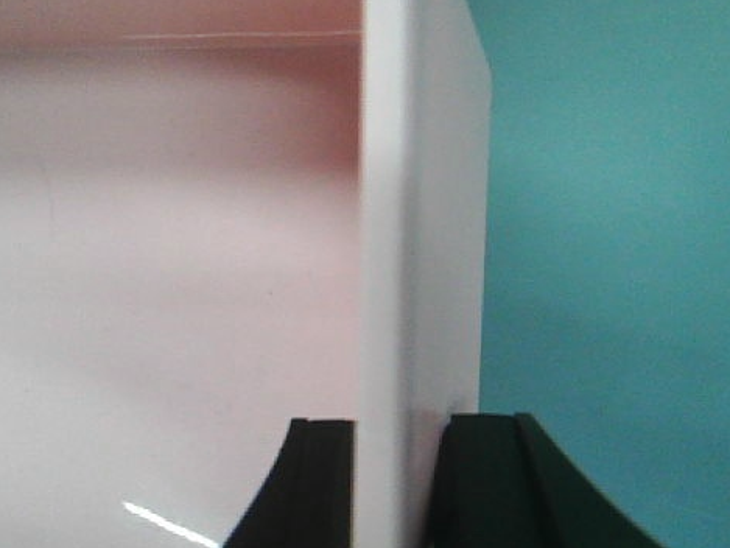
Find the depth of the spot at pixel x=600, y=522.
about 8.3 cm
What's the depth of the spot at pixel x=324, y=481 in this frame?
about 9.2 cm
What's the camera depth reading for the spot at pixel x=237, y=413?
about 19.0 cm
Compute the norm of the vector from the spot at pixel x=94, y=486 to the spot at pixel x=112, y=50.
about 11.0 cm
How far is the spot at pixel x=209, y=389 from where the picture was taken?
about 19.2 cm
